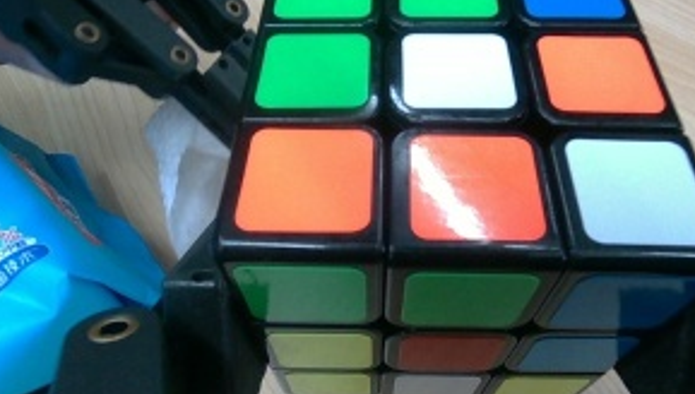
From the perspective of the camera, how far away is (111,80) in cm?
14.0

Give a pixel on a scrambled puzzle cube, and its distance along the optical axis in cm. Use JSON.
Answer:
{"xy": [460, 171], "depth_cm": 5.3}

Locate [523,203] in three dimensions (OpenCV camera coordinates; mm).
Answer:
(17, 1, 51)

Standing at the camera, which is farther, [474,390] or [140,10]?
[140,10]

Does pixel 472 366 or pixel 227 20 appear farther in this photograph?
pixel 227 20

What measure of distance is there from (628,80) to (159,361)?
61 millimetres

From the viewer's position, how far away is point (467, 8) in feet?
0.223

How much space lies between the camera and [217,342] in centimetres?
6.2

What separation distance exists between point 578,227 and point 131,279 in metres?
0.138

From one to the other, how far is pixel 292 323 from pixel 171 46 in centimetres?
10.0

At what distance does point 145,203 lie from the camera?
0.788 feet

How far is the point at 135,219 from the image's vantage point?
0.234 meters

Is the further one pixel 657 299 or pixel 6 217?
pixel 6 217

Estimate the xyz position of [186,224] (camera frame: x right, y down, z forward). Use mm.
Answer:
(-53, 9, 178)

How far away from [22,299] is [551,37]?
5.27 inches

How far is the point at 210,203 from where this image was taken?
0.566 ft

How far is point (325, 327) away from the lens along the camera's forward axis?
6.3cm

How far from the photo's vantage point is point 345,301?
0.057 m
